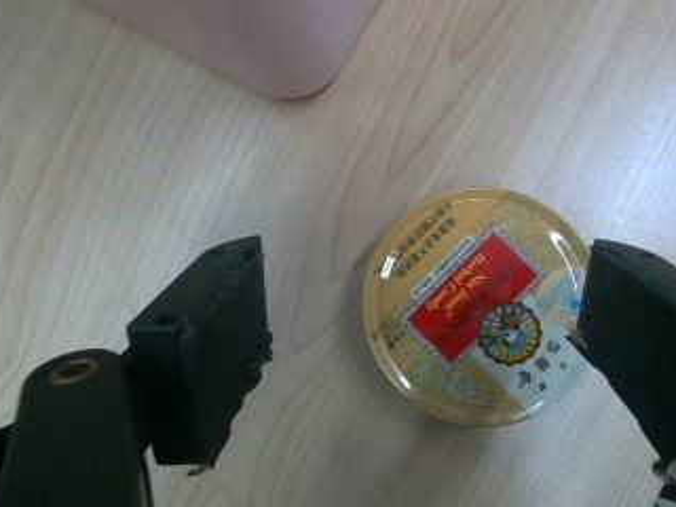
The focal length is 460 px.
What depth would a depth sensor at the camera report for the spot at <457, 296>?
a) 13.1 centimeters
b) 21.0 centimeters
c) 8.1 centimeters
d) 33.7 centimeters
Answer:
a
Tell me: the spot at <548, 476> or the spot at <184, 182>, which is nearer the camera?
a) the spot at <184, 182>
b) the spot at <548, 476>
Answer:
b
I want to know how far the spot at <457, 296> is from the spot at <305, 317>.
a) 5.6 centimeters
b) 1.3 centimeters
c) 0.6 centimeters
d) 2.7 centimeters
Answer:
a
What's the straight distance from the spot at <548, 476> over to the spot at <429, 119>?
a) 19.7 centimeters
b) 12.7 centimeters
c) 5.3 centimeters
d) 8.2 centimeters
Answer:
b
